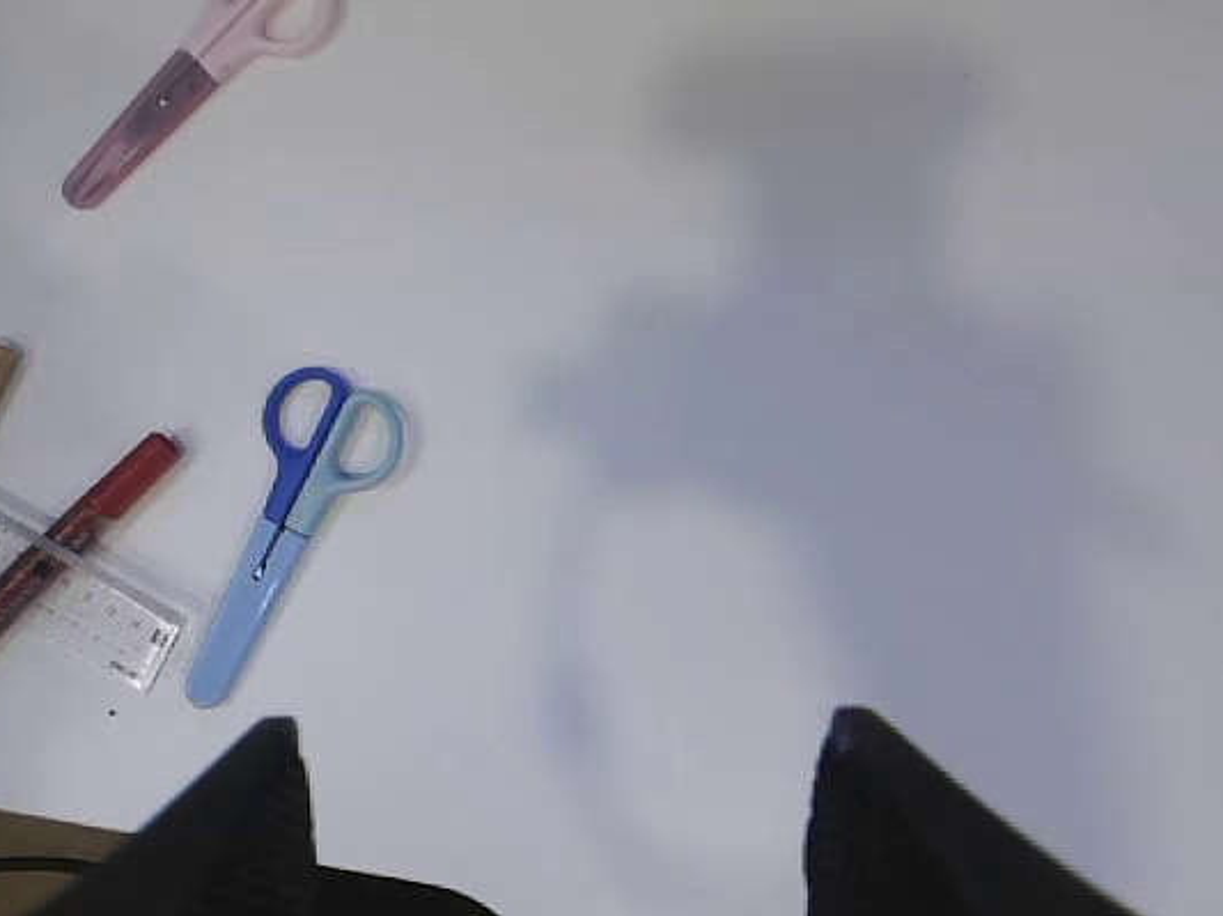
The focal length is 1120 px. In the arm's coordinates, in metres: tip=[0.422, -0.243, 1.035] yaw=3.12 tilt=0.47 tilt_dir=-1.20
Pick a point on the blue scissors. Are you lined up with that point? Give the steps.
Blue scissors: at (313, 480)
Spot straight below the gripper: (685, 586)
Gap right in the picture: about -0.126 m
Gap up in the picture: about 0.035 m
Picture right, in the arm's axes = (cos(yaw), sin(yaw)) = (cos(3.12), sin(3.12)) = (-1.000, 0.022)
Picture up, in the arm's axes = (-sin(yaw), cos(yaw)) = (-0.022, -1.000)
Move = gap right * picture right + gap up * picture up = -0.126 * (-1.000, 0.022) + 0.035 * (-0.022, -1.000) = (0.125, -0.038) m
Target = tip + move = (0.422, -0.243) + (0.125, -0.038) = (0.547, -0.281) m
Distance to move = sqrt(0.125^2 + (-0.038)^2) = 0.131 m
Lined up (within 0.02 m)? 0.131 >= 0.02, so no
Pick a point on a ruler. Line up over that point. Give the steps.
Ruler: at (97, 614)
Spot straight below the gripper: (685, 586)
Gap right in the picture: about -0.206 m
Gap up in the picture: about -0.010 m
Picture right, in the arm's axes = (cos(yaw), sin(yaw)) = (cos(3.12), sin(3.12)) = (-1.000, 0.022)
Picture up, in the arm's axes = (-sin(yaw), cos(yaw)) = (-0.022, -1.000)
Move = gap right * picture right + gap up * picture up = -0.206 * (-1.000, 0.022) + (-0.010) * (-0.022, -1.000) = (0.206, 0.005) m
Target = tip + move = (0.422, -0.243) + (0.206, 0.005) = (0.628, -0.238) m
Distance to move = sqrt(0.206^2 + 0.005^2) = 0.206 m
Lined up before the move (within 0.02 m)? 0.206 >= 0.02, so no
